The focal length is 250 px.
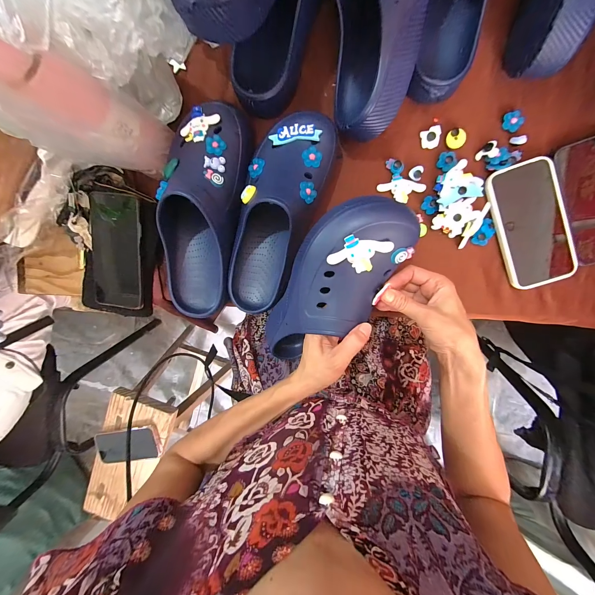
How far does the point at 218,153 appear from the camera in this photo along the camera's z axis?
0.325m

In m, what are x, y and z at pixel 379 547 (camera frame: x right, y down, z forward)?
(0.060, 0.183, 0.186)

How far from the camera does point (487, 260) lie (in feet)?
1.211

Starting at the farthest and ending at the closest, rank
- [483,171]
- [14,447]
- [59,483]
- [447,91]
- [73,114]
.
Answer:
[59,483] > [14,447] > [483,171] > [447,91] > [73,114]

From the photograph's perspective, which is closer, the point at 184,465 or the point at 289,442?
the point at 289,442

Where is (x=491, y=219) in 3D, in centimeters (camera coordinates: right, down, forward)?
(27.3, -10.9, 35.3)

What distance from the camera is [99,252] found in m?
0.416

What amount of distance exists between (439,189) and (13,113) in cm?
45.8

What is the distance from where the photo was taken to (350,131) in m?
0.311

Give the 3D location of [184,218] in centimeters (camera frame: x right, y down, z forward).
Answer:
(-16.8, -11.8, 38.3)

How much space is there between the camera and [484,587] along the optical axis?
0.172m

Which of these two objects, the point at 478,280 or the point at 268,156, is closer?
the point at 268,156

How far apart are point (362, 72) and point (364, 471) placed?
1.534 ft

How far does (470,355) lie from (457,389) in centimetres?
5.2

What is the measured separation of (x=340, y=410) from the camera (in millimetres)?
322

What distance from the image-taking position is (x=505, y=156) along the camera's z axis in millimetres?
337

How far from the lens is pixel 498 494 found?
31.3 centimetres

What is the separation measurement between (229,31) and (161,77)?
0.479 feet

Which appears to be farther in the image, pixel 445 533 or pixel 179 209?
pixel 179 209

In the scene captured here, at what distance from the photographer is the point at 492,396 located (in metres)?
1.060

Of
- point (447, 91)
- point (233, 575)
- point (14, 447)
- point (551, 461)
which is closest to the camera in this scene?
point (233, 575)

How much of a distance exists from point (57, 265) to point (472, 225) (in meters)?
0.655

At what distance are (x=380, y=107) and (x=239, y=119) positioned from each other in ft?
0.586
